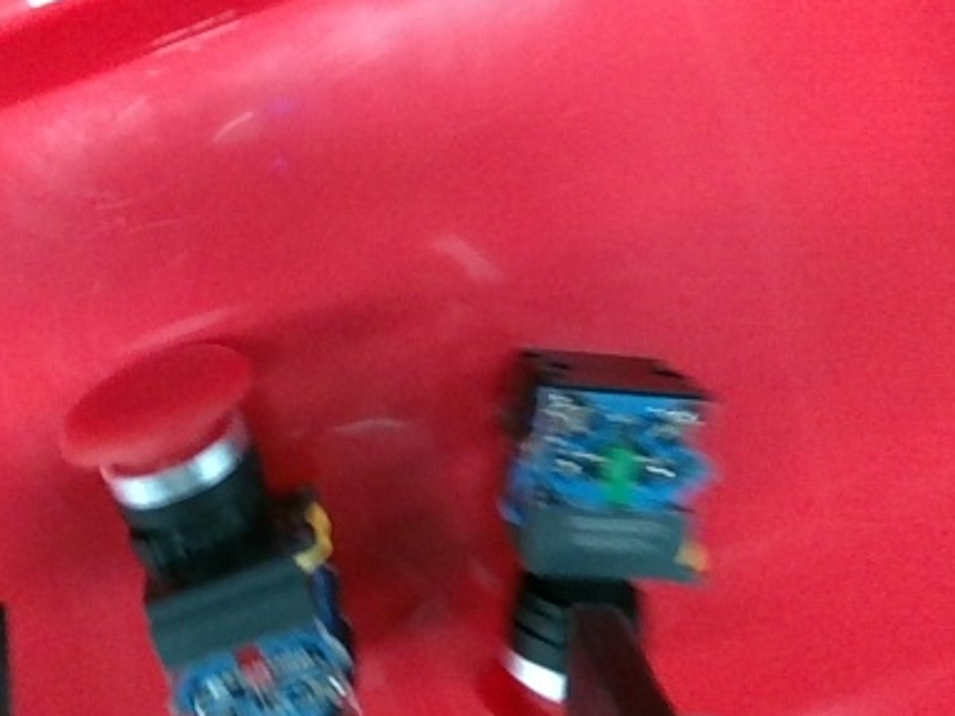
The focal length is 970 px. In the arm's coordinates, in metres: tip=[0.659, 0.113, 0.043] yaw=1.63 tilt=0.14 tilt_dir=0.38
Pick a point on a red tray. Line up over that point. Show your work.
Red tray: pixel (696, 33)
Going straight down, the gripper lands at: (293, 554)
Offset right in the picture ≈ 0.086 m
Offset up in the picture ≈ 0.098 m
Picture right, in the arm's axes = (cos(yaw), sin(yaw)) = (cos(1.63), sin(1.63)) = (-0.059, 0.998)
Picture up, in the arm's axes = (-sin(yaw), cos(yaw)) = (-0.998, -0.059)
Move = offset right × picture right + offset up × picture up = 0.086 × (-0.059, 0.998) + 0.098 × (-0.998, -0.059) = (-0.103, 0.080) m
Goal = tip + move = (0.659, 0.113) + (-0.103, 0.080) = (0.556, 0.193) m
Length of the move = √((-0.103)² + 0.080²) = 0.130 m
Lined up before the move (within 0.02 m)? 0.130 ≥ 0.02, so no
